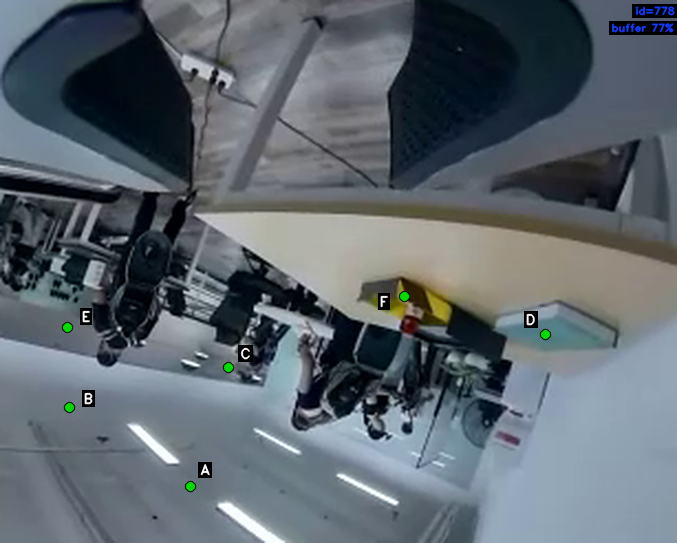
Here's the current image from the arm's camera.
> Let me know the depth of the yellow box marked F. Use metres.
0.81 m
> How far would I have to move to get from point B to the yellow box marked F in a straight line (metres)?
6.06 m
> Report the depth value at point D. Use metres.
0.71 m
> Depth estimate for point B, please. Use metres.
4.14 m
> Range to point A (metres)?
4.13 m
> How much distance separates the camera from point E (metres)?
4.50 m
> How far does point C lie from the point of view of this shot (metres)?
5.14 m
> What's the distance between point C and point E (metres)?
2.93 m
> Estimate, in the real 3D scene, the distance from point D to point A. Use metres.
5.43 m
